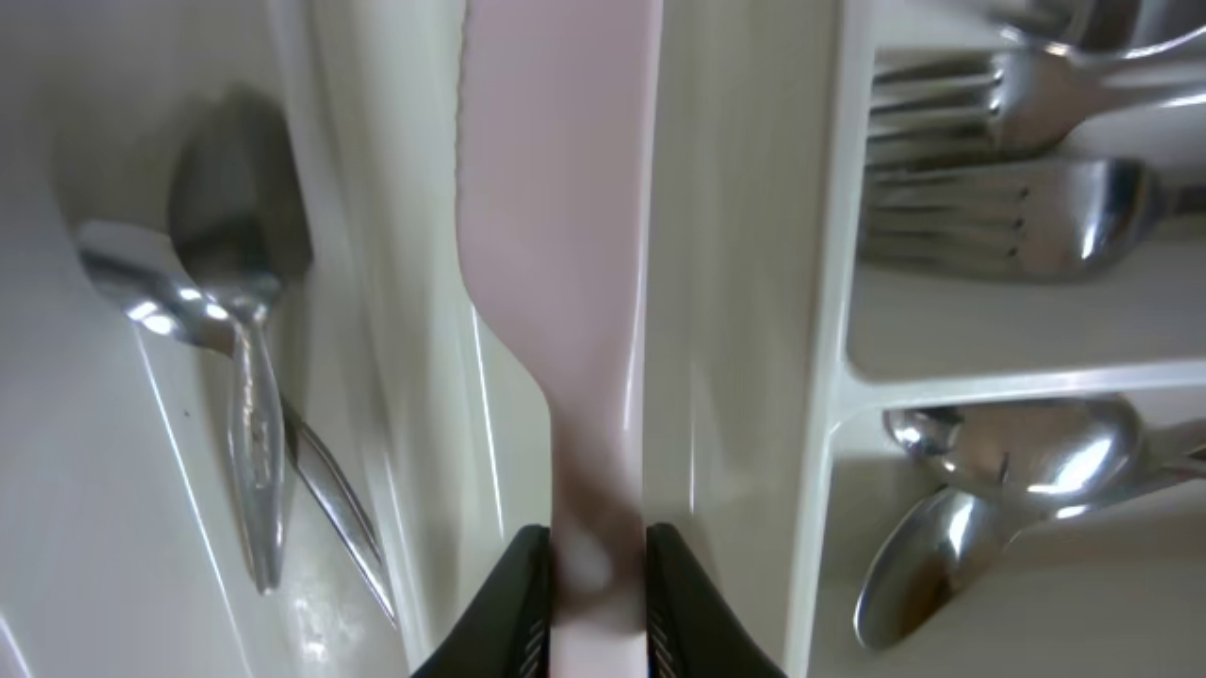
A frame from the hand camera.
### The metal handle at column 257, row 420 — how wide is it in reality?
14 mm

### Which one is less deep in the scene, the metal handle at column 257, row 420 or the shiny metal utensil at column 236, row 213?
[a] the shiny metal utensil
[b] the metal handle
[a] the shiny metal utensil

